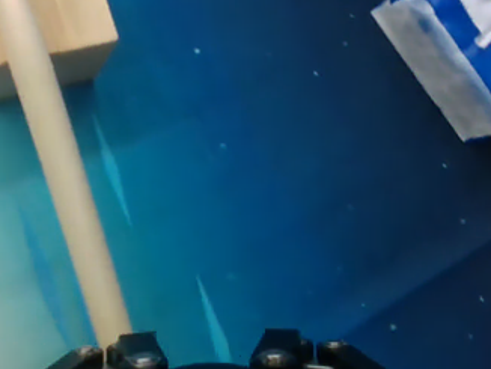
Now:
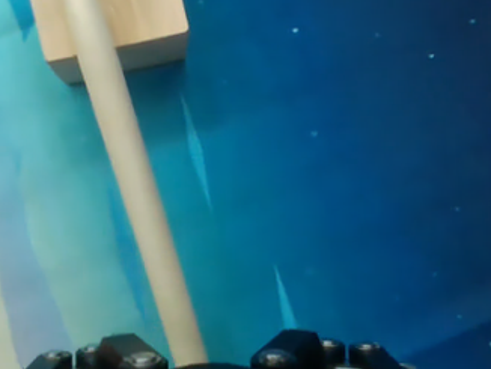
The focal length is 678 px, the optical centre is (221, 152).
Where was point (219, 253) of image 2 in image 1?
[141, 269]
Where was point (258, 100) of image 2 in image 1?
[167, 116]
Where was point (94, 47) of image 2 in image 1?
[30, 50]
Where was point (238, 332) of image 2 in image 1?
[166, 347]
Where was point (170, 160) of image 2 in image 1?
hidden
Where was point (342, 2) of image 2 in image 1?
[236, 25]
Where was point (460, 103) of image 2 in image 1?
[343, 114]
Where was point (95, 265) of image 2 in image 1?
[12, 294]
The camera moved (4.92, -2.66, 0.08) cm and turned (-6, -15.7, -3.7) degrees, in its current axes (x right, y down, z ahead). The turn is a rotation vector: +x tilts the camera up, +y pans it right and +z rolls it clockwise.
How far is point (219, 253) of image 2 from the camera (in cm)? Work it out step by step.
Same point in image 1: (141, 269)
Lens distortion: small
Corrected for the turn = (141, 269) rotated by (6, 15.7, 3.7) degrees = (323, 198)
Parallax in x = 323 − 219 = 104 px
Pixels from centre = 323 − 221 = 102 px
Depth = (focal length × move right − pixels from centre × move ahead) ÷ parallax = (678 × 4.92 − 102 × 0.08) ÷ 104 = (3335.76 − 8.16) ÷ 104 = 3327.6 ÷ 104 = 32.0 cm
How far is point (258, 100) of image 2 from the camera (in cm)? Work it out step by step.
Same point in image 1: (167, 116)
Lens distortion: small
Corrected for the turn = (167, 116) rotated by (6, 15.7, 3.7) degrees = (360, 45)
Parallax in x = 360 − 258 = 102 px
Pixels from centre = 360 − 221 = 139 px
Depth = (focal length × move right − pixels from centre × move ahead) ÷ parallax = (678 × 4.92 − 139 × 0.08) ÷ 102 = (3335.76 − 11.12) ÷ 102 = 3324.64 ÷ 102 = 32.6 cm
